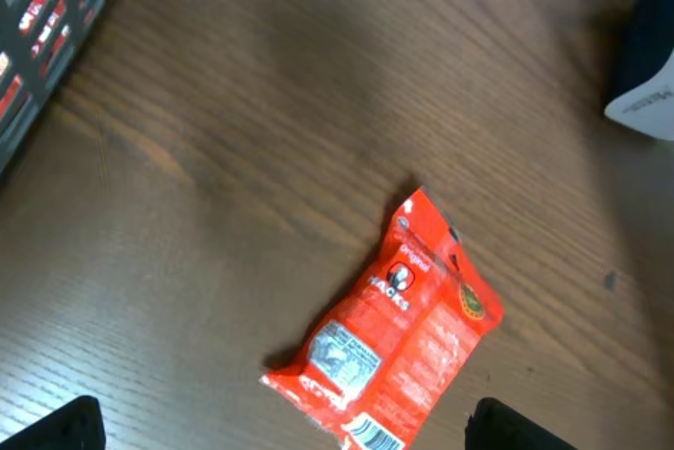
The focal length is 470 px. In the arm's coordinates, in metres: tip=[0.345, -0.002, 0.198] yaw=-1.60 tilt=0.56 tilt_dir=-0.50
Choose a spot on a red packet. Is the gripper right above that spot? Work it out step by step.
Red packet: at (385, 337)
Going straight down, the gripper lands at: (191, 323)
Error right in the image ≈ 0.118 m
Error up in the image ≈ -0.008 m
Image right, in the arm's axes = (cos(yaw), sin(yaw)) = (cos(-1.60), sin(-1.60)) = (-0.029, -1.000)
Image up, in the arm's axes = (-sin(yaw), cos(yaw)) = (1.000, -0.029)
Move = error right * image right + error up * image up = 0.118 * (-0.029, -1.000) + (-0.008) * (1.000, -0.029) = (-0.011, -0.118) m
New position = tip + move = (0.345, -0.002) + (-0.011, -0.118) = (0.334, -0.120) m
Length of the move = sqrt((-0.011)^2 + (-0.118)^2) = 0.119 m
Lined up (within 0.02 m)? 0.119 >= 0.02, so no
